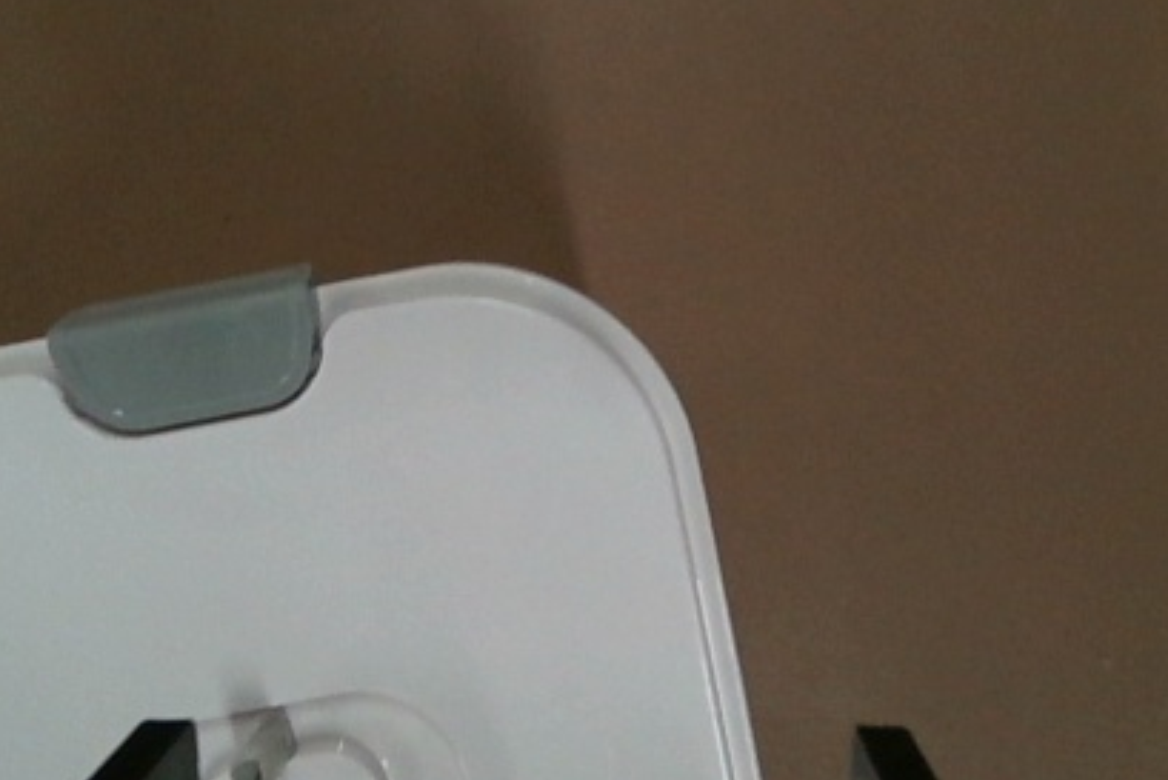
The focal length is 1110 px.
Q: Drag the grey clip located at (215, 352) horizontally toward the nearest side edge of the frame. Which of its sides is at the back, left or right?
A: right
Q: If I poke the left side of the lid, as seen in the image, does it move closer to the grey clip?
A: no
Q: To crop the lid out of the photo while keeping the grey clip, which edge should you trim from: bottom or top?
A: bottom
